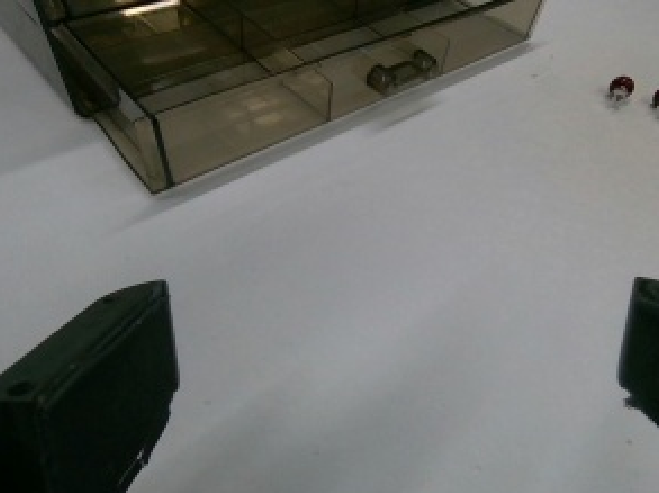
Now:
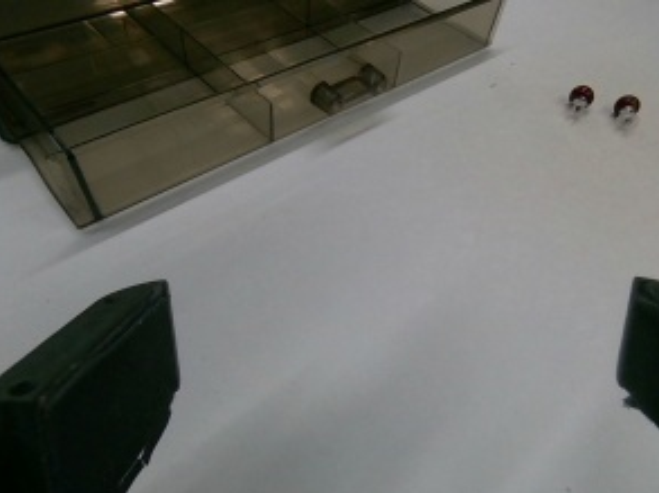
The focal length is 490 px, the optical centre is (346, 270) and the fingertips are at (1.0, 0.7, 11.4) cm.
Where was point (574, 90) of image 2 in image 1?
[614, 81]
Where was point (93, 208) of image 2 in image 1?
[167, 174]
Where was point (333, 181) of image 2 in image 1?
[387, 159]
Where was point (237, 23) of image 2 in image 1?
[283, 14]
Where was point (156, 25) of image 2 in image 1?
[218, 10]
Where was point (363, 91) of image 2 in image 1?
[415, 74]
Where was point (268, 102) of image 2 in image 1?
[328, 81]
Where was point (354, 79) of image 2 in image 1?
[407, 63]
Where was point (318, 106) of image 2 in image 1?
[373, 88]
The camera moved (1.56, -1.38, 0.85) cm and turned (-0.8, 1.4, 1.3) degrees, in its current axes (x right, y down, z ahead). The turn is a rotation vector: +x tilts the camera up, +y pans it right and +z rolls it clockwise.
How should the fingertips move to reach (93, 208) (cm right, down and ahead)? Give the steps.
Match in image 1: (167, 174)
Lens distortion: small
Corrected for the turn = (167, 174) rotated by (0.8, -1.4, -1.3) degrees = (151, 170)
Disparity in x = 151 − 93 = 58 px
Pixels from centre = 151 − 346 = -195 px
Depth = (focal length × move right − pixels from centre × move ahead) ÷ disparity = (490 × 1.56 − (-195) × 0.85) ÷ 58 = (764.4 − (-165.75)) ÷ 58 = 930.15 ÷ 58 = 16.0 cm
Right of the camera = (x − centre x) × depth ÷ focal length = (93 − 346) × 16.0 ÷ 490 = -8.3 cm
Down from the camera = (y − centre y) × depth ÷ focal length = (208 − 270) × 16.0 ÷ 490 = -2.0 cm
From the fingertips = (right, down, depth) − fingertips = (-8.3, -2.0, 16.0) − (1.0, 0.7, 11.4) = (-9.3, -2.7, 4.6) cm
Between the fingers? no
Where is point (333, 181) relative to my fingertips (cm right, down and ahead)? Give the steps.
Match in image 1: (387, 159)
Lens distortion: small
Corrected for the turn = (387, 159) rotated by (0.8, -1.4, -1.3) degrees = (372, 151)
Disparity in x = 372 − 333 = 39 px
Pixels from centre = 372 − 346 = 26 px
Depth = (focal length × move right − pixels from centre × move ahead) ÷ disparity = (490 × 1.56 − 26 × 0.85) ÷ 39 = (764.4 − 22.1) ÷ 39 = 742.3 ÷ 39 = 19.0 cm
Right of the camera = (x − centre x) × depth ÷ focal length = (333 − 346) × 19.0 ÷ 490 = -0.5 cm
Down from the camera = (y − centre y) × depth ÷ focal length = (181 − 270) × 19.0 ÷ 490 = -3.5 cm
From the fingertips = (right, down, depth) − fingertips = (-0.5, -3.5, 19.0) − (1.0, 0.7, 11.4) = (-1.5, -4.2, 7.6) cm
Between the fingers? no
